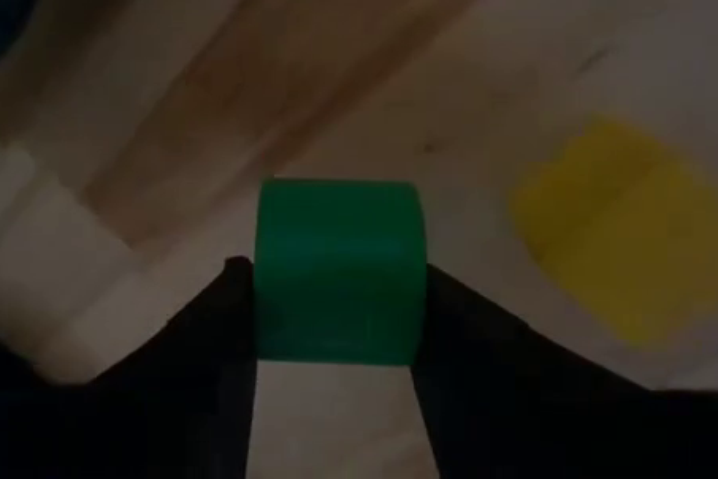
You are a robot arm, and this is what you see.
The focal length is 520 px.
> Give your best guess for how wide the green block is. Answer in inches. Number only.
1.1
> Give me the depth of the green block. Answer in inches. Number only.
3.5
